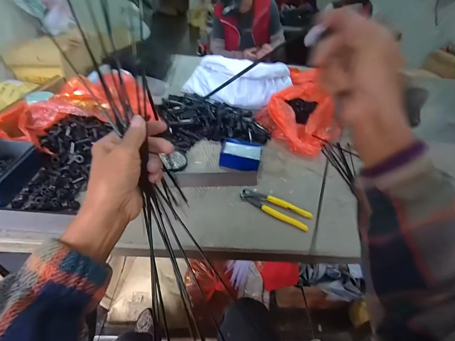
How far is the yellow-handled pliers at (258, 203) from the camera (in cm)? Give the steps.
Edge pixels: (239, 195), (308, 226)
Real size across the view ≈ 17.0 cm
Size in the image = √((308 - 239)² + (226 - 195)²) = 76 px
Focal length ≈ 240 px
Depth = focal length · real size / size in the image = 240 · 17.0 / 76 = 53.7 cm
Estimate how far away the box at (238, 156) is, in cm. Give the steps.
Edge pixels: (220, 151), (260, 159)
Real size across the view ≈ 11.3 cm
Size in the image = √((260 - 220)² + (159 - 151)²) = 41 px
Depth = focal length · real size / size in the image = 240 · 11.3 / 41 = 66.1 cm
